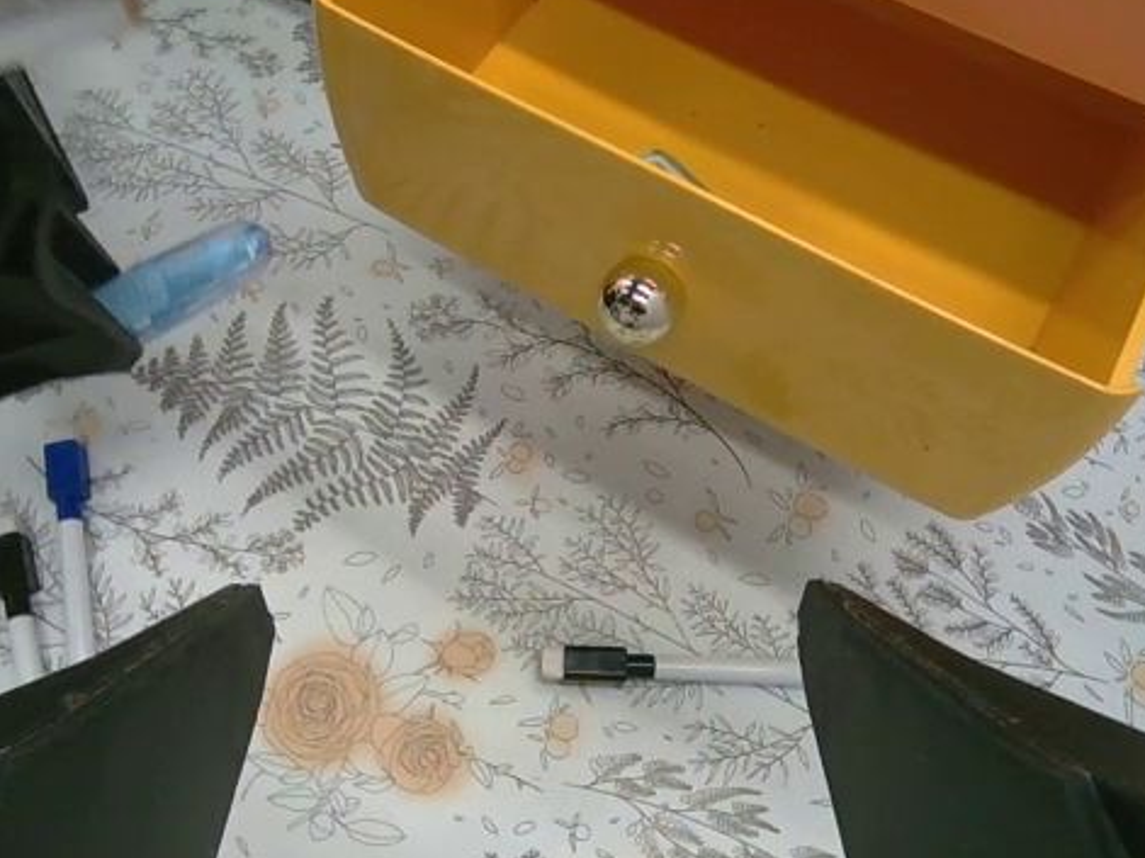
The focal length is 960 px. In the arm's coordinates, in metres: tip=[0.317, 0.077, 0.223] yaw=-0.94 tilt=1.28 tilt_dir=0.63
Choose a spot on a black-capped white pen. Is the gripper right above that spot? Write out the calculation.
Black-capped white pen: at (674, 669)
Spot straight below the gripper: (526, 770)
Offset right in the image ≈ 0.053 m
Offset up in the image ≈ 0.035 m
Image right, in the arm's axes = (cos(yaw), sin(yaw)) = (cos(-0.94), sin(-0.94)) = (0.590, -0.808)
Image up, in the arm's axes = (-sin(yaw), cos(yaw)) = (0.808, 0.590)
Move = offset right × image right + offset up × image up = 0.053 × (0.590, -0.808) + 0.035 × (0.808, 0.590) = (0.060, -0.022) m
Goal = tip + move = (0.317, 0.077) + (0.060, -0.022) = (0.377, 0.055) m
Length of the move = √(0.060² + (-0.022)²) = 0.064 m
Lined up (within 0.02 m)? 0.064 ≥ 0.02, so no
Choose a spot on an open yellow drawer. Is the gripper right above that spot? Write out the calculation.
Open yellow drawer: at (735, 356)
Spot straight below the gripper: (526, 770)
Offset right in the image ≈ 0.056 m
Offset up in the image ≈ 0.098 m
Image right, in the arm's axes = (cos(yaw), sin(yaw)) = (cos(-0.94), sin(-0.94)) = (0.590, -0.808)
Image up, in the arm's axes = (-sin(yaw), cos(yaw)) = (0.808, 0.590)
Move = offset right × image right + offset up × image up = 0.056 × (0.590, -0.808) + 0.098 × (0.808, 0.590) = (0.112, 0.013) m
Goal = tip + move = (0.317, 0.077) + (0.112, 0.013) = (0.429, 0.090) m
Length of the move = √(0.112² + 0.013²) = 0.113 m
Lined up (within 0.02 m)? 0.113 ≥ 0.02, so no
